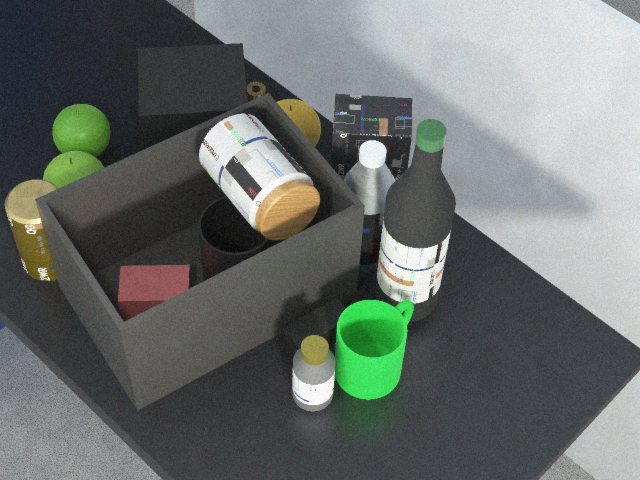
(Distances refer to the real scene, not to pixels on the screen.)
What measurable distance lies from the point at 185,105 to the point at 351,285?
1.030 feet

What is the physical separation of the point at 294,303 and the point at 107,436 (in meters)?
1.083

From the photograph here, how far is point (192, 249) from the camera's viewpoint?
4.728 ft

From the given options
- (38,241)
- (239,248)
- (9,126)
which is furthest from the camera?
(9,126)

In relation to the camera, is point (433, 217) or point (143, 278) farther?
point (143, 278)

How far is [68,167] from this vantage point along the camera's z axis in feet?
4.663

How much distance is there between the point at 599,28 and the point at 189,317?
0.711 meters

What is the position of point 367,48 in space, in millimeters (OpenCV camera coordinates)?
(81, -325, 1973)

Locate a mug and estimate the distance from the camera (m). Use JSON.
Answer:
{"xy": [371, 339], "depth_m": 1.363}

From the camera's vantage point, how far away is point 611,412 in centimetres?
209.5

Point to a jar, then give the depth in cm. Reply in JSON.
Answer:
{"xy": [259, 177], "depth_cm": 125.8}

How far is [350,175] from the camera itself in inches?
52.20

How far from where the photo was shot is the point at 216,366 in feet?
4.408

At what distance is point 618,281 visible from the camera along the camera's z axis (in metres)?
1.855

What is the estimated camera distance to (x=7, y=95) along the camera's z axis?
158.9cm

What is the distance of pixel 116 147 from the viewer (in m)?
1.539

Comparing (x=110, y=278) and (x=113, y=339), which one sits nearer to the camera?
(x=113, y=339)

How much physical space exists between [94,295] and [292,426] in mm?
270

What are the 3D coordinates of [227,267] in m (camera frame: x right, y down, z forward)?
(-0.105, 0.031, 1.320)
